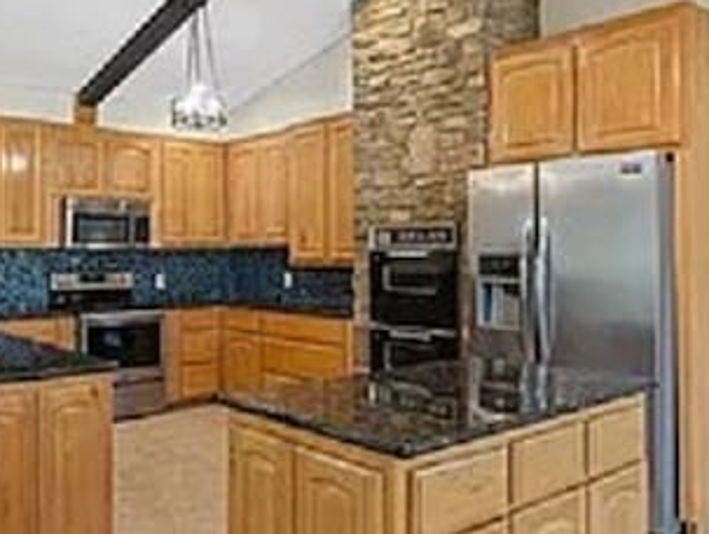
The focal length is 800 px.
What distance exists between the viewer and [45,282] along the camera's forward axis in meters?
6.49

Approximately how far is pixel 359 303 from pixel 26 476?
3075 mm

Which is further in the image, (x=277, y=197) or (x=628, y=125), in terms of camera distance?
(x=277, y=197)

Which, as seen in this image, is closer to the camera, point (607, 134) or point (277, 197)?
point (607, 134)

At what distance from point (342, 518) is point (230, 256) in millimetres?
6168

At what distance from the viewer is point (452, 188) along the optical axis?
5.16 meters

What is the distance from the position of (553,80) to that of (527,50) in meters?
0.25

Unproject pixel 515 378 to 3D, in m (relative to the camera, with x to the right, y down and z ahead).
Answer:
(0.50, 0.36, 2.69)

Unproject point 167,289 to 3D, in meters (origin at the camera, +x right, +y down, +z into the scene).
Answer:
(-1.77, 0.21, 7.38)

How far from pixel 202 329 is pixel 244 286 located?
99cm

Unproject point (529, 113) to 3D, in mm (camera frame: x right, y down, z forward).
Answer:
(928, -834, 4583)

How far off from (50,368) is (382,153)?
326 centimetres

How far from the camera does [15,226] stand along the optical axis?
593 cm

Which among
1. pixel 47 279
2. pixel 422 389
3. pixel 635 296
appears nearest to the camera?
pixel 422 389

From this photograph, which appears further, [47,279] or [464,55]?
[47,279]

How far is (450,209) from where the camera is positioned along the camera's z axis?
203 inches

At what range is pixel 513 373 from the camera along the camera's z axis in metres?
2.78

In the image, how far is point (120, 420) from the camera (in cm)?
622

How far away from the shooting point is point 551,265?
431 centimetres

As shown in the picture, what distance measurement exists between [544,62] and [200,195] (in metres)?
3.67

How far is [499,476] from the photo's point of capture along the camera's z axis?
209 cm

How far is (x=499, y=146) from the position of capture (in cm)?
475

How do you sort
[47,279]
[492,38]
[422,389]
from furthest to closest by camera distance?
[47,279] → [492,38] → [422,389]
